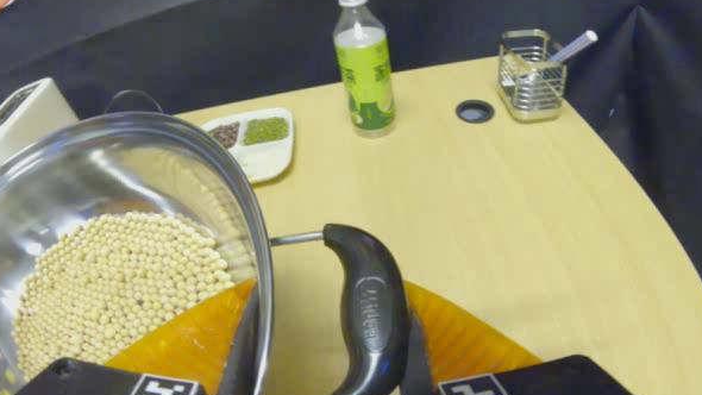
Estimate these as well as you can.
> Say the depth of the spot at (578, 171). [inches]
16.2 inches
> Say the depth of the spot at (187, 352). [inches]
3.7 inches
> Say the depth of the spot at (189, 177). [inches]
8.2 inches
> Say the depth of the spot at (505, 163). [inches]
17.5 inches
